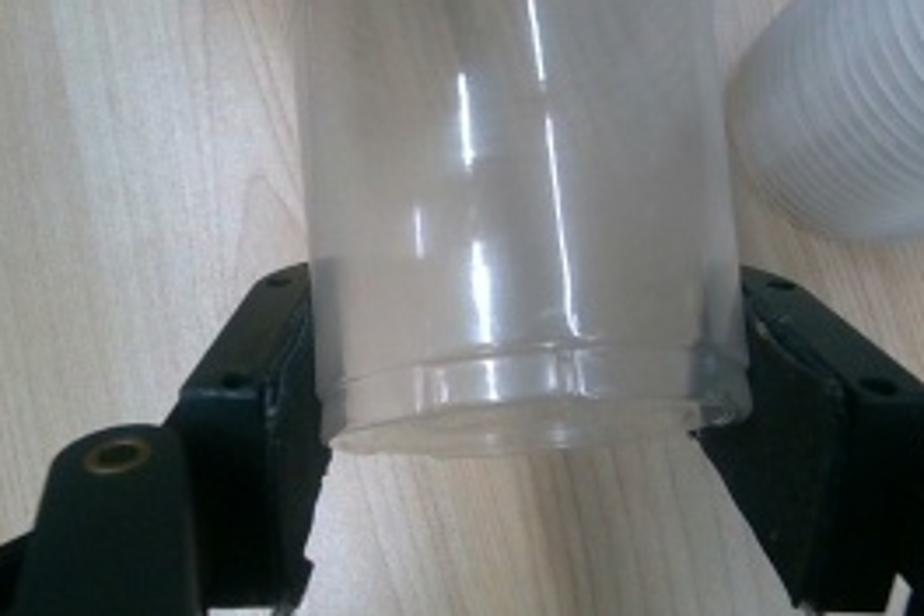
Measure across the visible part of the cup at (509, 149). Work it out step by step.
Physical size ≈ 4.6 cm
Edge pixels: (307, 168), (722, 131)
Size in the image = √((722 − 307)² + (168 − 131)²) = 417 px
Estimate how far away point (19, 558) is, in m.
0.065
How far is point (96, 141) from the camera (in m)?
0.211
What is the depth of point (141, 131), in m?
0.211
